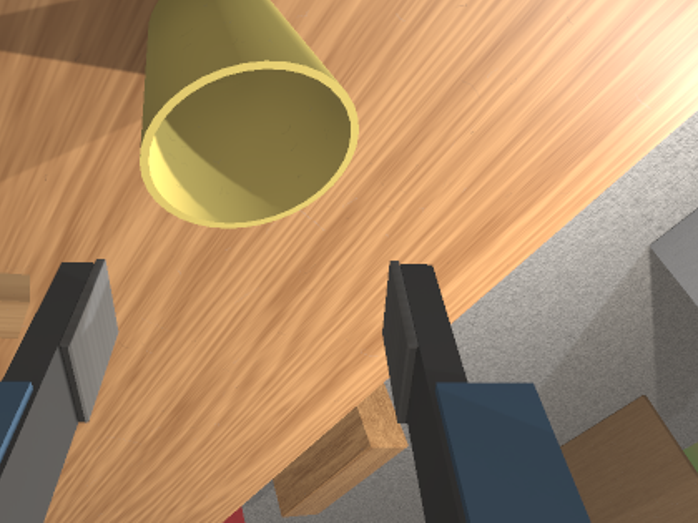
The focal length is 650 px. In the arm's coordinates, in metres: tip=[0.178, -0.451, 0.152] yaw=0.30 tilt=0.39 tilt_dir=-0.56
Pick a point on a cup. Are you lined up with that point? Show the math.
Cup: at (238, 120)
Where the gripper would land: (185, 55)
Offset right in the picture ~ 0.021 m
Offset up in the picture ~ -0.055 m
Picture right, in the arm's axes = (cos(yaw), sin(yaw)) = (cos(0.30), sin(0.30)) = (0.955, 0.296)
Picture up, in the arm's axes = (-sin(yaw), cos(yaw)) = (-0.296, 0.955)
Move = offset right * picture right + offset up * picture up = 0.021 * (0.955, 0.296) + (-0.055) * (-0.296, 0.955) = (0.036, -0.046) m
Target = tip + move = (0.178, -0.451) + (0.036, -0.046) = (0.214, -0.497) m
Distance to move = sqrt(0.036**2 + (-0.046)**2) = 0.058 m
Lined up (within 0.02 m)? 0.058 >= 0.02, so no
